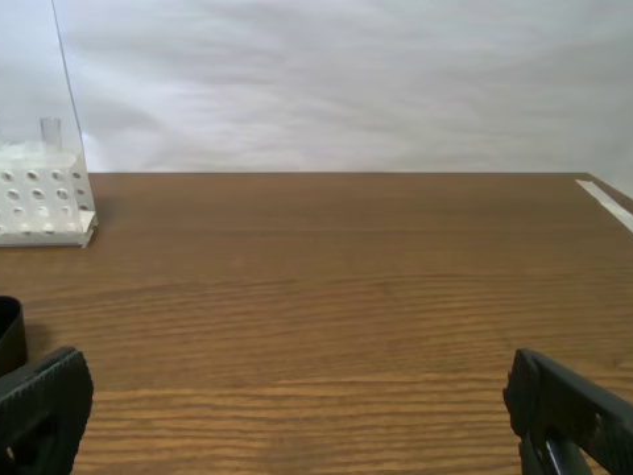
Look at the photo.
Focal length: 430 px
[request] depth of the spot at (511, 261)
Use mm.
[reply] The spot at (511, 261) has a depth from the camera of 476mm.
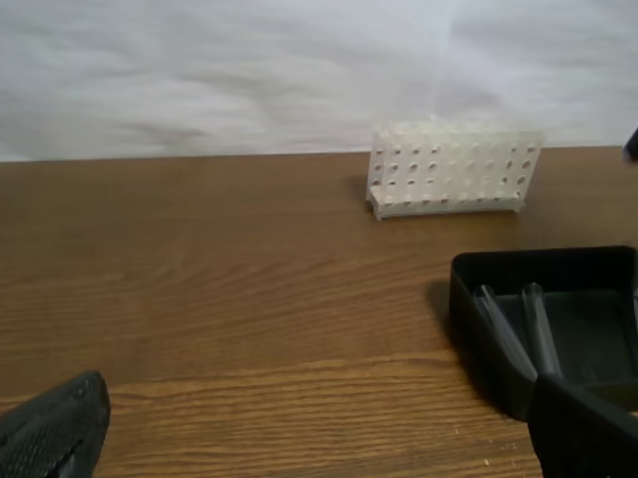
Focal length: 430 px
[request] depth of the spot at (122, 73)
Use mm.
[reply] The spot at (122, 73) has a depth from the camera of 534mm.
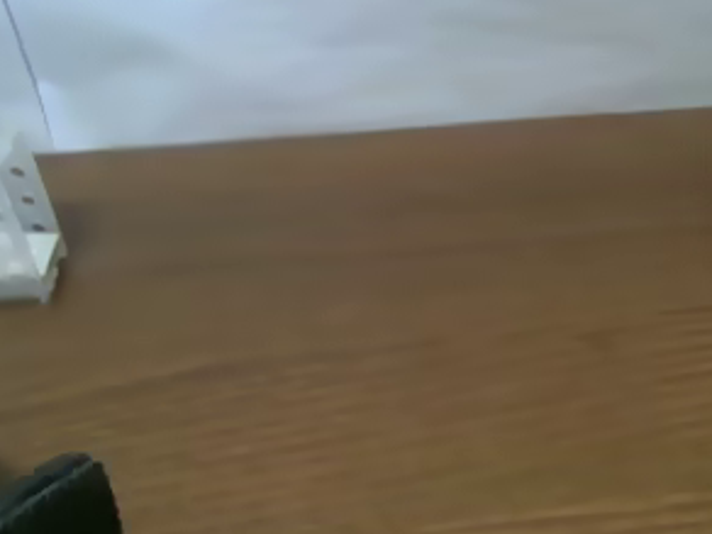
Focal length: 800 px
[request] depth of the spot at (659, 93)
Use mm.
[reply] The spot at (659, 93) has a depth from the camera of 635mm.
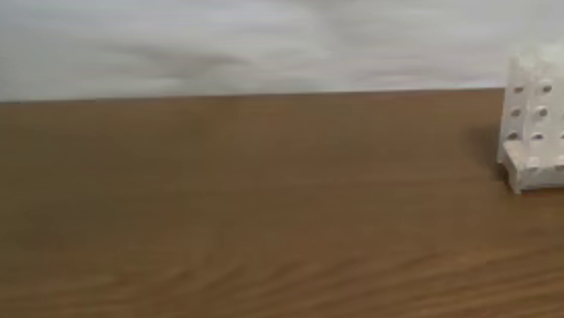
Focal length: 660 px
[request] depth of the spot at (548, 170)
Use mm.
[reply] The spot at (548, 170) has a depth from the camera of 450mm.
